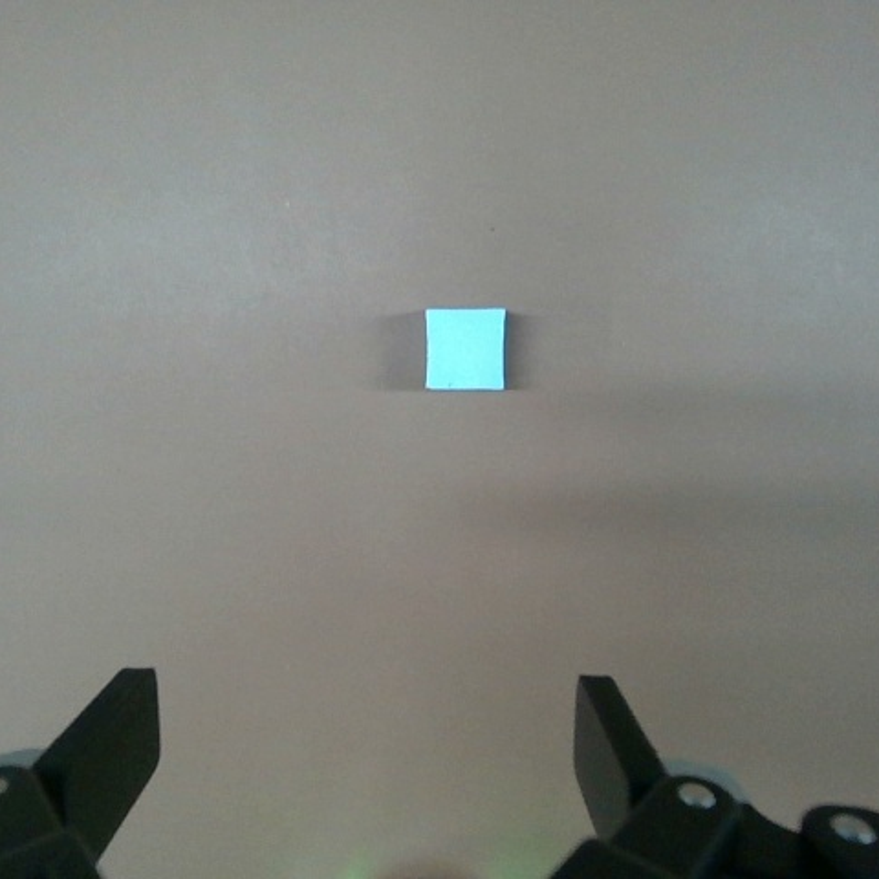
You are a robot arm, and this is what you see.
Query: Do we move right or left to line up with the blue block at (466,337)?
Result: Right.
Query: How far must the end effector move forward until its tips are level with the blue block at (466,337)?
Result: About 15.0 inches.
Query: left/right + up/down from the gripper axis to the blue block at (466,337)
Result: Right: 2.0 inches, up: 4.4 inches.
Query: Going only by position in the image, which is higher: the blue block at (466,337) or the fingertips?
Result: The blue block at (466,337).
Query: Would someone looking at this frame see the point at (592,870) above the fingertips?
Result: No.
